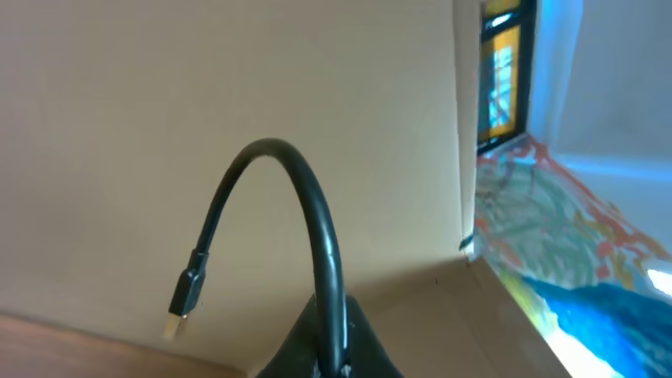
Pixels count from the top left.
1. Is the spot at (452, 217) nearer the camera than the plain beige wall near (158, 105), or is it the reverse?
the plain beige wall near (158, 105)
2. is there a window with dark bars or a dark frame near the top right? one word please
yes
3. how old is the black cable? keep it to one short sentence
i can't tell how old the cable is from a photo.
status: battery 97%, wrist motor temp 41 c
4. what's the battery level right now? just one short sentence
the battery is at 97%.
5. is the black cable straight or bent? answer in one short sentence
it's bent over in an arch.
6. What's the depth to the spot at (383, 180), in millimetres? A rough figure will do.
approx. 583 millimetres
